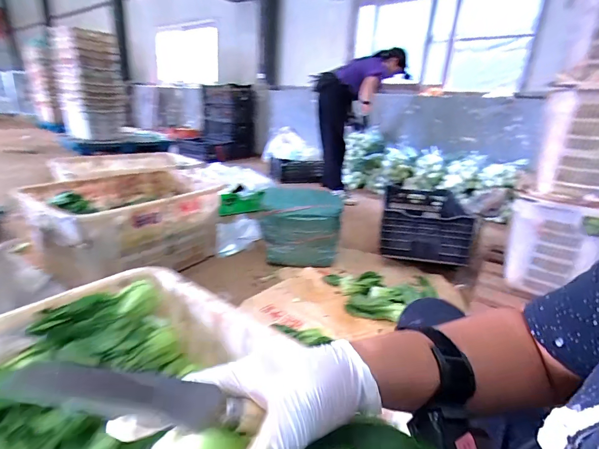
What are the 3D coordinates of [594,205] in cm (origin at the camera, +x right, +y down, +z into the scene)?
(88.5, -5.5, 97.8)

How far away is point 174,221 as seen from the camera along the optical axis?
1.270 m

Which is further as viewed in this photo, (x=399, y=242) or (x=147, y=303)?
(x=399, y=242)

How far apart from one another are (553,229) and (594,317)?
98.7cm

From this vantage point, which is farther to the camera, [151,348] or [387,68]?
[387,68]

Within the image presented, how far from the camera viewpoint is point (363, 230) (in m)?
2.175

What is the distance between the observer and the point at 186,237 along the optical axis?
1357 millimetres

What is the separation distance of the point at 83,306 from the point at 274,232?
87.7cm

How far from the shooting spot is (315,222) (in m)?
1.427

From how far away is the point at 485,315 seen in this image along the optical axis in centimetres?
32.6

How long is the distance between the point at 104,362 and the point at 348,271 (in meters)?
1.091

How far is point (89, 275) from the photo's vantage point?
1005mm

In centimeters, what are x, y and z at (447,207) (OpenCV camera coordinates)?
(81.5, -9.1, 179.9)

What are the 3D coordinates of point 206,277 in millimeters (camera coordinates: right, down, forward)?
(-375, 213, 1322)

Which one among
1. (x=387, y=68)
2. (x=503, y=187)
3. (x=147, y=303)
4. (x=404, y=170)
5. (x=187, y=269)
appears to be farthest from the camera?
(x=404, y=170)

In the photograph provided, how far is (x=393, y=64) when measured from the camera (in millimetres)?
2506

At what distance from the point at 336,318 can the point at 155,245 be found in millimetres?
735

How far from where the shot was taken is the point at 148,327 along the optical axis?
2.210ft

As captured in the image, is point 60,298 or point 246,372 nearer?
point 246,372

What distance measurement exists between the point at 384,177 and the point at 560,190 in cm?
187.8

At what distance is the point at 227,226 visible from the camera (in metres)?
1.753

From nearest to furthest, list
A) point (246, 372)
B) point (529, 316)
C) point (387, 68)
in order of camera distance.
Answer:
point (246, 372) < point (529, 316) < point (387, 68)

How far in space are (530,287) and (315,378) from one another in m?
1.239
